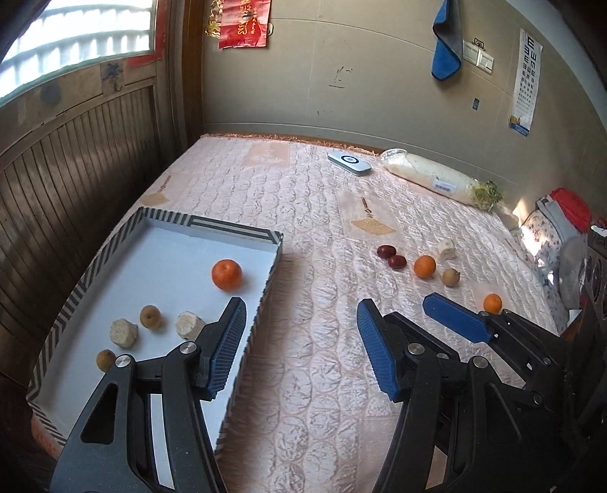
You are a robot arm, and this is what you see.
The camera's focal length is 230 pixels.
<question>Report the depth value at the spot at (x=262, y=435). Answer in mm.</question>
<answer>152mm.</answer>
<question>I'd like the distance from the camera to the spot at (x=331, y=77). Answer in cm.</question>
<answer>61.7cm.</answer>
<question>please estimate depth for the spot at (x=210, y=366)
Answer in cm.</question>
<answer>7.0cm.</answer>
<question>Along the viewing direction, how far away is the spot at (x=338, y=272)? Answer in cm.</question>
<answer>29.1cm.</answer>
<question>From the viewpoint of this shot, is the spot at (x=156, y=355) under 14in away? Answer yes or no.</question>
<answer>Yes.</answer>
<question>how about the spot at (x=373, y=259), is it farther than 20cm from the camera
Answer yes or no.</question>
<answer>Yes.</answer>
